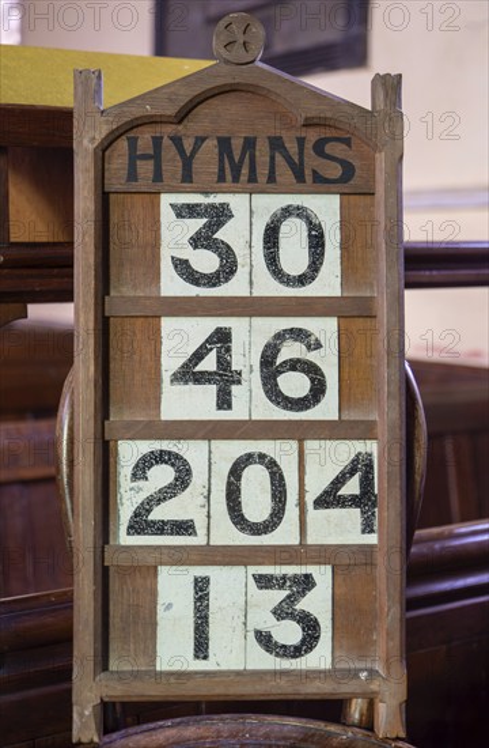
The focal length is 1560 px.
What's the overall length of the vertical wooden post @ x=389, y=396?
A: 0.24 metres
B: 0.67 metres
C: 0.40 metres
B

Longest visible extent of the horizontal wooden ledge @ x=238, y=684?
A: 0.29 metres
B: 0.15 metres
A

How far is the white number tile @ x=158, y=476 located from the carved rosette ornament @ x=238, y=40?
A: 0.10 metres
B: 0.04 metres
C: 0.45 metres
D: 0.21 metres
C

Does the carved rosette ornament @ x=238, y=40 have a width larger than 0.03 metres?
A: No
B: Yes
B

